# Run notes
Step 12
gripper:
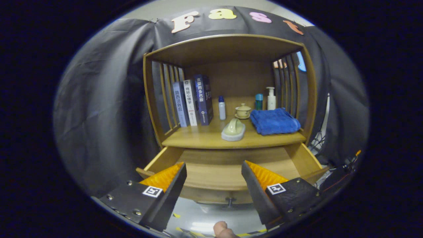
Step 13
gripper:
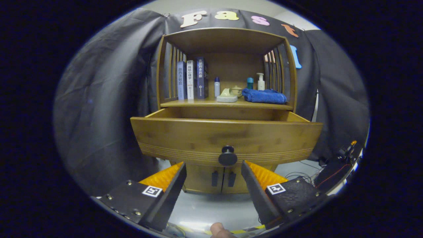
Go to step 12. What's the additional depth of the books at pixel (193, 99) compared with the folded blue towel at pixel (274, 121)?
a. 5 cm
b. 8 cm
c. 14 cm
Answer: c
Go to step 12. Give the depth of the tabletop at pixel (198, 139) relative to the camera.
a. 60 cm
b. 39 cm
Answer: b
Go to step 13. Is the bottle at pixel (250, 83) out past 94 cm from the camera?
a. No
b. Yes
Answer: a
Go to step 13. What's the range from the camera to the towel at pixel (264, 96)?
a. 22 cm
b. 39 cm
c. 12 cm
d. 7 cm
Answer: b
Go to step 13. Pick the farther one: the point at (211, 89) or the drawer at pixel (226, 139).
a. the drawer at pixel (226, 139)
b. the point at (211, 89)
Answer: b
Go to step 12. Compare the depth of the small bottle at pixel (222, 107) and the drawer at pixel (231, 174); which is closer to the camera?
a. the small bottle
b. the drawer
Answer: b
